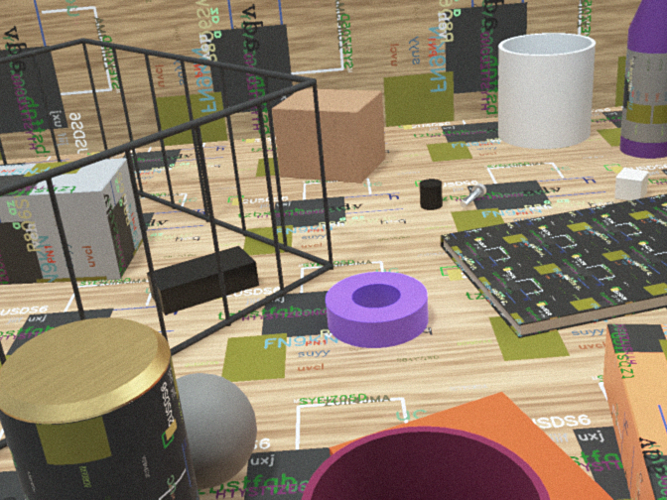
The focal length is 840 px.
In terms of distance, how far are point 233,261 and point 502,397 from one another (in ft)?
0.754

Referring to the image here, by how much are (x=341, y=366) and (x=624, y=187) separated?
31.5 centimetres

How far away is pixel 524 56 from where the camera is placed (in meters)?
0.784

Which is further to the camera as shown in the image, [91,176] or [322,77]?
[322,77]

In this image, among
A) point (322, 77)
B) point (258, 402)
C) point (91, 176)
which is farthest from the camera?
point (322, 77)

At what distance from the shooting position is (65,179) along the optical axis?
634 mm

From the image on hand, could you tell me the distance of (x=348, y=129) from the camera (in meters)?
0.754

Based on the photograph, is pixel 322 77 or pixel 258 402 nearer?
pixel 258 402

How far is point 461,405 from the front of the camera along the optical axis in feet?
1.514

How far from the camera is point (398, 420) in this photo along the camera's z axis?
0.461m

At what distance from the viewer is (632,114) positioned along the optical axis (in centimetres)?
76.3

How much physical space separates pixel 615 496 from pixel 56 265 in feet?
1.413

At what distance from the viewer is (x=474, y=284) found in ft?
1.926

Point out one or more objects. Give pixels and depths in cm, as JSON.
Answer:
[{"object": "bolt", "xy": [475, 193], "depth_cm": 71.3}, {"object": "block", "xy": [631, 185], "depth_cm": 68.4}, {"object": "book", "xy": [607, 262], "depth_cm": 58.1}]

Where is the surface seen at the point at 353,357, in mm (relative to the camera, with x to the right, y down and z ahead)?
(12, 66, 519)

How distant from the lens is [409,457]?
29.7 cm

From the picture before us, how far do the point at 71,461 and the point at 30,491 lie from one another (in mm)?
30

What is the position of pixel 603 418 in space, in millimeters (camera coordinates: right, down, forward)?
(143, 89, 449)
